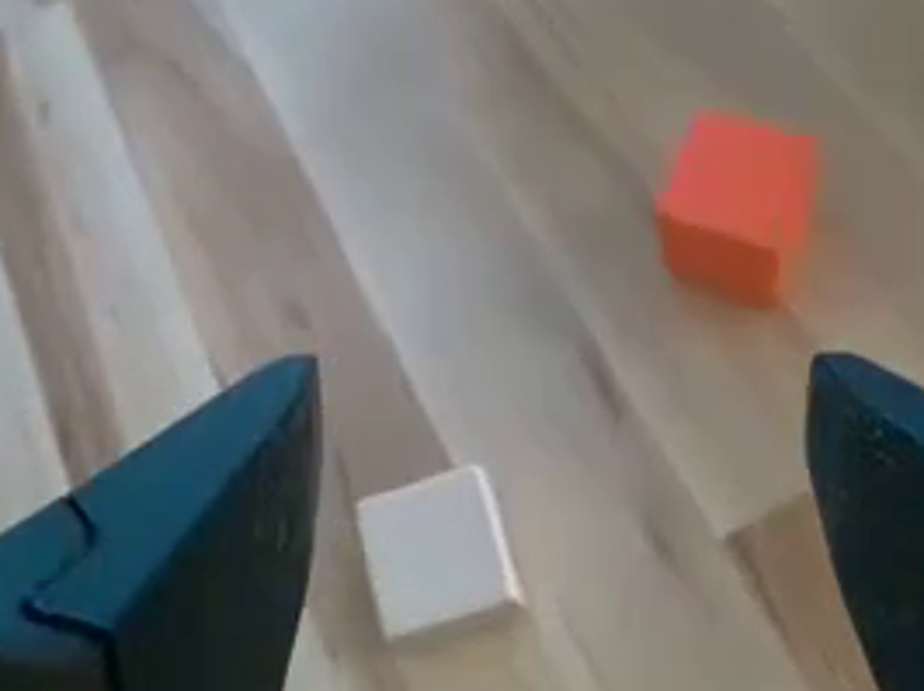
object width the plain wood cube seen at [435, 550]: 3.0 centimetres
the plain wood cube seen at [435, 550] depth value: 24.3 centimetres
